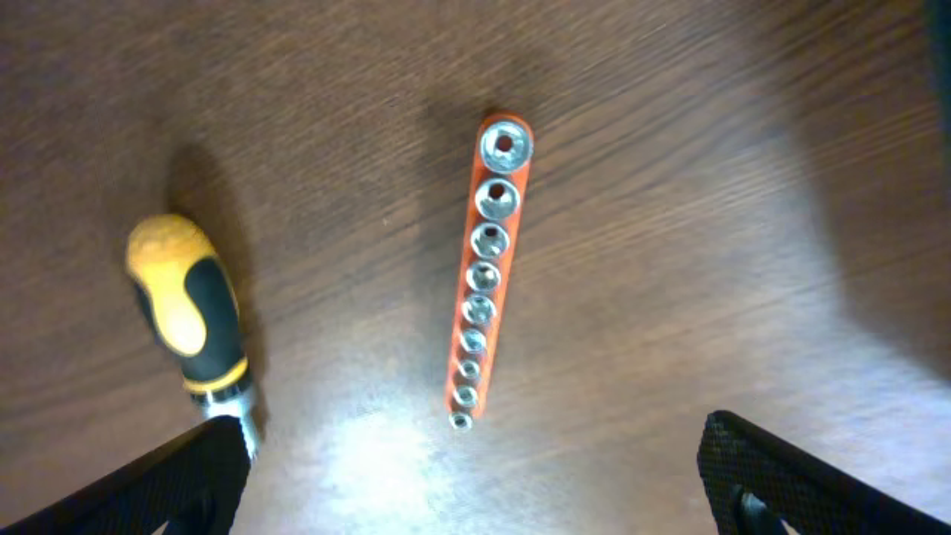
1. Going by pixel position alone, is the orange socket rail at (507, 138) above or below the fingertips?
Above.
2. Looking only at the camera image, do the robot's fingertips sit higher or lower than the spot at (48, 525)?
Higher.
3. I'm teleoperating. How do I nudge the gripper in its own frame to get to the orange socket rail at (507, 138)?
1.0 centimetres right, then 4.3 centimetres up, then 7.8 centimetres forward.
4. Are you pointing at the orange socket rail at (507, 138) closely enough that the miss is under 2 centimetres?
No.
